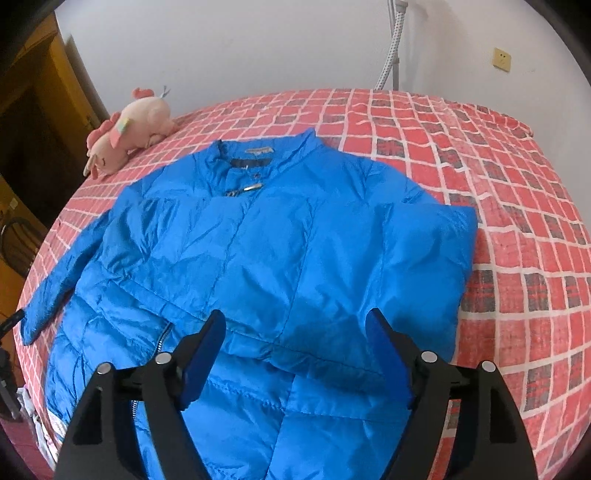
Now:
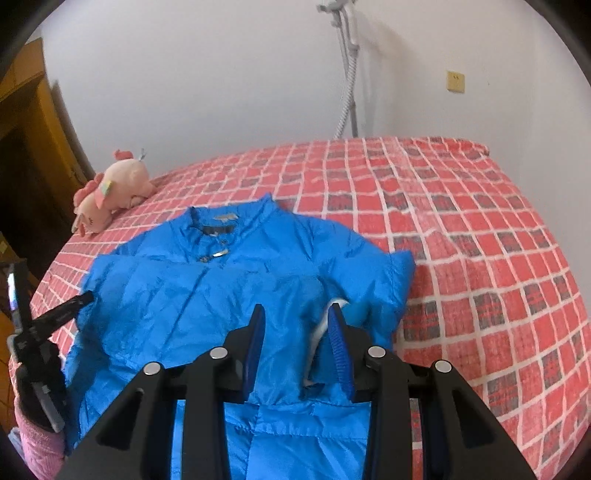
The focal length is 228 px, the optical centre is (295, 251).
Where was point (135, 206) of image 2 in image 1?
[153, 144]
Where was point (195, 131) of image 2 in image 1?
[222, 74]
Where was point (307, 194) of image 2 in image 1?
[353, 135]
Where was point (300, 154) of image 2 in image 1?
[341, 98]
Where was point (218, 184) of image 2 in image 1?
[249, 120]
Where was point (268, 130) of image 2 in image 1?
[302, 76]
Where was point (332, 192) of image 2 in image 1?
[380, 136]
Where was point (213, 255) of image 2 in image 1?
[244, 189]
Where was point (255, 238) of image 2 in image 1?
[296, 172]
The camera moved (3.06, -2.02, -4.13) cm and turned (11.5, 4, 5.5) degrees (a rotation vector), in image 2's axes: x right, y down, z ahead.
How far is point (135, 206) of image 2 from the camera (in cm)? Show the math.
In image 1: (153, 144)
Lens distortion: too large to triangulate
Estimated depth ≈ 55.6 cm
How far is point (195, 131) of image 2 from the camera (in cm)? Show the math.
In image 1: (222, 74)
Lens distortion: too large to triangulate
Estimated depth ≈ 93.8 cm
